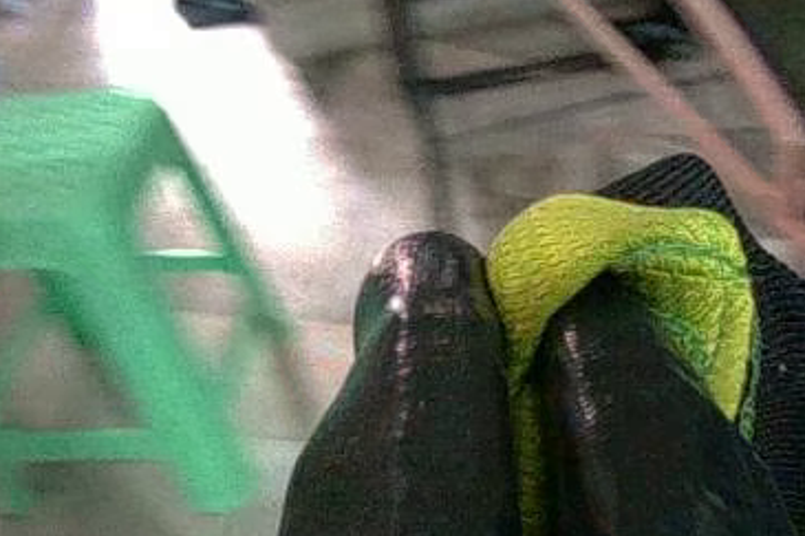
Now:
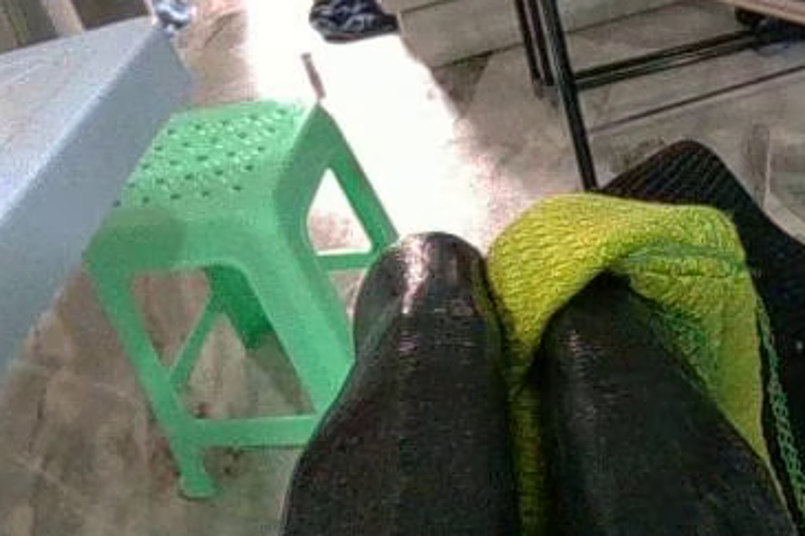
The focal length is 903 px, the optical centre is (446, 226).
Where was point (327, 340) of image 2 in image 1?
[163, 346]
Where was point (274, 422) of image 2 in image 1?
[95, 435]
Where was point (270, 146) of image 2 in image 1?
[107, 138]
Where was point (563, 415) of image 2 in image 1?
on the gripper
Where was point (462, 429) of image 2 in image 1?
on the gripper
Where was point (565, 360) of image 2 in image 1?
on the gripper
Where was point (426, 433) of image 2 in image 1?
on the gripper
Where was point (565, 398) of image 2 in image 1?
on the gripper
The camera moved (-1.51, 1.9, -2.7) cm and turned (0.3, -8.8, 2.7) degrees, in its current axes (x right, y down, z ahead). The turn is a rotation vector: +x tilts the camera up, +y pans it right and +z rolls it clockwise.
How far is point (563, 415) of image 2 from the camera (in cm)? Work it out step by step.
In image 1: it moves with the camera, so can't triangulate
Depth by eye ≈ 6.7 cm
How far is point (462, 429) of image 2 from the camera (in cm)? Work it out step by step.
In image 1: it moves with the camera, so can't triangulate
Depth by eye ≈ 6.2 cm
